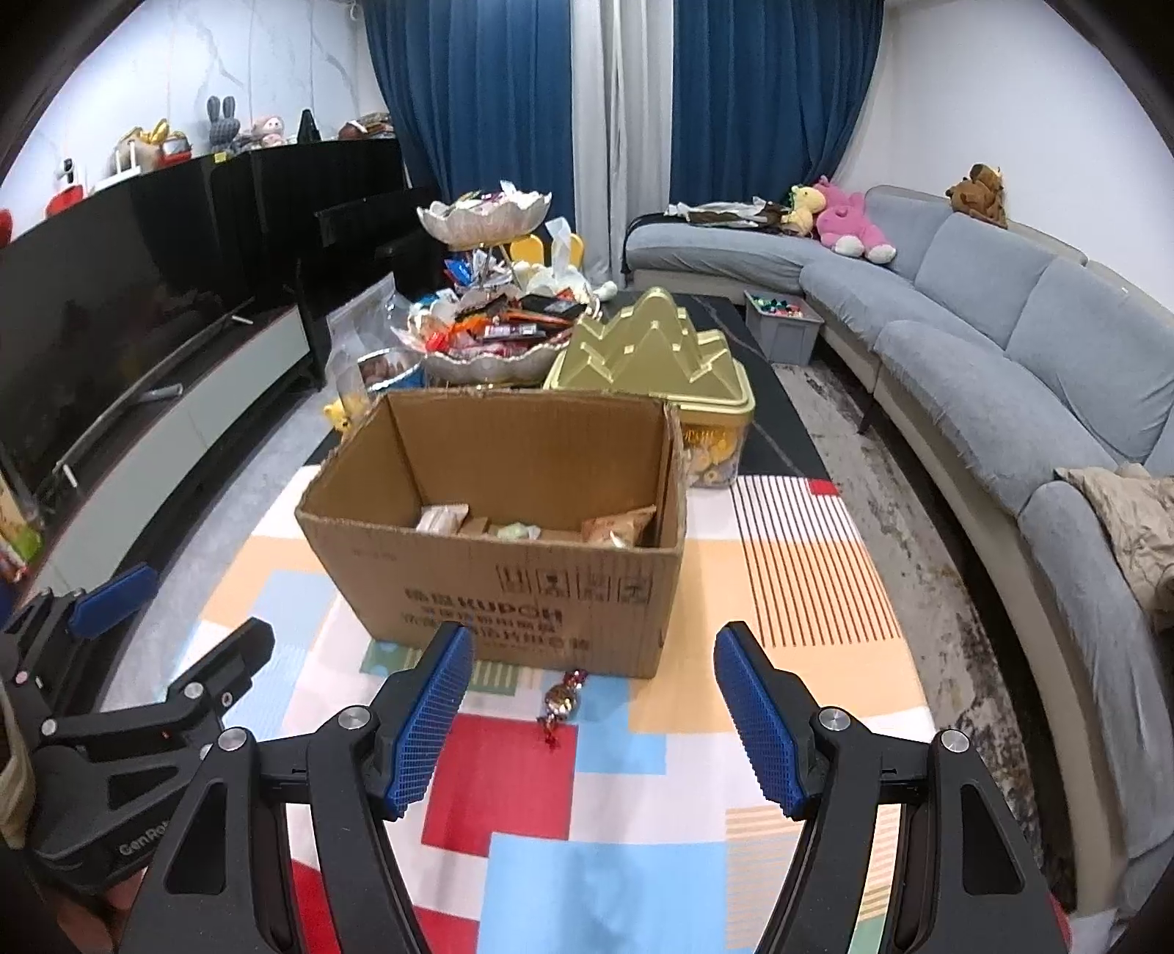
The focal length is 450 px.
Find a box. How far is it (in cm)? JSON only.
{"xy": [544, 459], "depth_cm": 37.4}
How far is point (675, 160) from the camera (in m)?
2.004
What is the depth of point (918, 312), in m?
1.101
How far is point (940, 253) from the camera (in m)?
1.304
